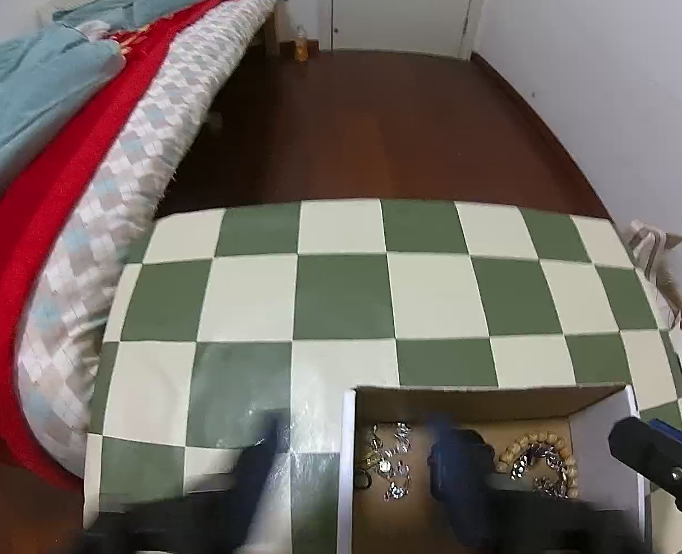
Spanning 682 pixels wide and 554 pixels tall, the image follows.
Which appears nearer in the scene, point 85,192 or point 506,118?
point 85,192

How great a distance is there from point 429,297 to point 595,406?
0.158 m

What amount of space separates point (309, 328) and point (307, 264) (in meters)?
0.060

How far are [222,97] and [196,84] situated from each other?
41.10 inches

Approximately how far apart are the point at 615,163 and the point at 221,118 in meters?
1.483

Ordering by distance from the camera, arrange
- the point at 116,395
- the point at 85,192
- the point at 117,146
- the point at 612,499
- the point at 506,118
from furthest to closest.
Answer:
1. the point at 506,118
2. the point at 117,146
3. the point at 85,192
4. the point at 116,395
5. the point at 612,499

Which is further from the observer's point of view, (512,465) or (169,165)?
(169,165)

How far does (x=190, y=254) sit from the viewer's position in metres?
0.300

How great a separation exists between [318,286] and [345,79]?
5.222ft

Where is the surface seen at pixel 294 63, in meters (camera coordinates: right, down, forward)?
(-0.270, -1.230, 1.681)

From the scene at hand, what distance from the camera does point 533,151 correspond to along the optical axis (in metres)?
1.232

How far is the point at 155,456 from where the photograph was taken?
0.197 meters

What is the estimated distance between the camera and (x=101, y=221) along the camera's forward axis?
1.073ft

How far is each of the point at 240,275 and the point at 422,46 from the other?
2.194 meters

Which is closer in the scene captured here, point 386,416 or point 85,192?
point 386,416

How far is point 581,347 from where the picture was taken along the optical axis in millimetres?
247

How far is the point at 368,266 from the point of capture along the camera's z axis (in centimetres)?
29.0

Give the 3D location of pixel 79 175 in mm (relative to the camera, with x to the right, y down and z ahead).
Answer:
(-335, -144, 336)

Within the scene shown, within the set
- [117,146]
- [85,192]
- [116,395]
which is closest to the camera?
[116,395]

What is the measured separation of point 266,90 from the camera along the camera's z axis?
4.774ft

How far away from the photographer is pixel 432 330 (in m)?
0.256

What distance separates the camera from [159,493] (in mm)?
182

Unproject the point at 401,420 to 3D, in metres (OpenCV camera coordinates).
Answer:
(0.039, 0.092, 0.206)
